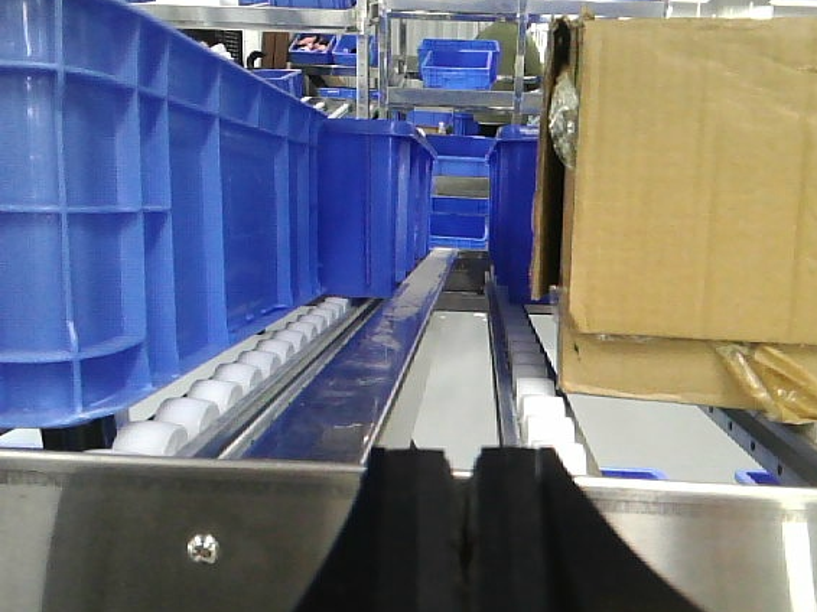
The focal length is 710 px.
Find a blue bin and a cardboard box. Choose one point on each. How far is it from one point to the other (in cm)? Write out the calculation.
Blue bin: pixel (159, 228), depth: about 32.3 cm
Cardboard box: pixel (736, 210), depth: about 34.0 cm
Gap across the image: about 26.7 cm
Depth gap = 34.0 - 32.3 = 1.7 cm
Distance = sqrt(gap across the image^2 + depth gap^2) = sqrt(26.7^2 + 1.7^2) = 26.8 cm
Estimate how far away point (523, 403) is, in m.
0.371
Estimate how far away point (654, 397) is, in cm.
36.5
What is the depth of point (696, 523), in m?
0.188
